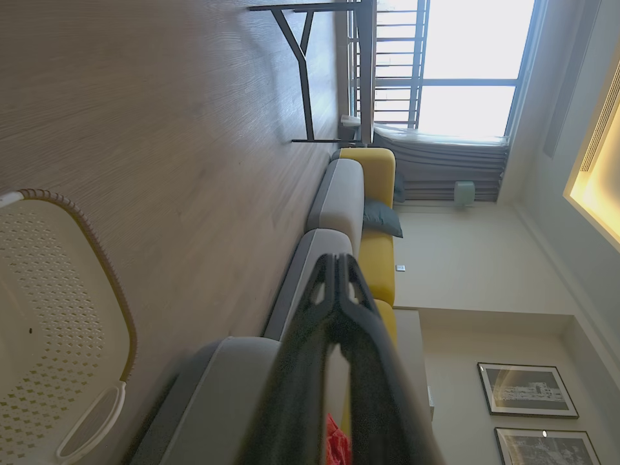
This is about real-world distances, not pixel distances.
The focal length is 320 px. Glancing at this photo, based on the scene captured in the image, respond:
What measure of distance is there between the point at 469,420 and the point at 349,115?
330.2 cm

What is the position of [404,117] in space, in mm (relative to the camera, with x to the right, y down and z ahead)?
(1192, -1471, 3853)

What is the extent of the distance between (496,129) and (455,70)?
3.054ft

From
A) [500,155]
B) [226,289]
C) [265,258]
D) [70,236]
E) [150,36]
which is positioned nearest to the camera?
[70,236]

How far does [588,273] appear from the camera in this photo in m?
2.486

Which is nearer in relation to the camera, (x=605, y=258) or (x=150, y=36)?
(x=150, y=36)

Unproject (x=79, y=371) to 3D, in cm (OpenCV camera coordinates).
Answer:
(-32.5, 19.6, 47.7)

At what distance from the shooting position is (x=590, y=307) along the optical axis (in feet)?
7.808

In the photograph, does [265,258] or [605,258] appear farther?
[605,258]

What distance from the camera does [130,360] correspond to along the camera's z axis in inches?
19.14

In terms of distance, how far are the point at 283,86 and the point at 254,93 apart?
1.347 feet

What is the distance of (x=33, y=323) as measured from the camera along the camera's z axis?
485 millimetres

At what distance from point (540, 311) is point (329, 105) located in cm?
258.9

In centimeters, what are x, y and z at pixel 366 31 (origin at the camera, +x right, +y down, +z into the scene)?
(21.2, -76.7, 115.4)

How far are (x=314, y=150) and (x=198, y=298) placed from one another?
1.670 metres

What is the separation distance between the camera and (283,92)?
1.632 meters

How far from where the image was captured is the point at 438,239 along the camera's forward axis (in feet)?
11.035

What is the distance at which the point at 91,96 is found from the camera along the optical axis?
1.928 ft

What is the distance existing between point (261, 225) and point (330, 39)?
232.0 cm

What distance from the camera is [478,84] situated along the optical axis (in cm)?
342.6

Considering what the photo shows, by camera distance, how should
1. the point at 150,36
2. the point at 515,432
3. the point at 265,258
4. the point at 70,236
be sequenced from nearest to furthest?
the point at 70,236, the point at 150,36, the point at 265,258, the point at 515,432

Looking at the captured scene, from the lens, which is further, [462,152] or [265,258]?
[462,152]

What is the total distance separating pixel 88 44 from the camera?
576 mm
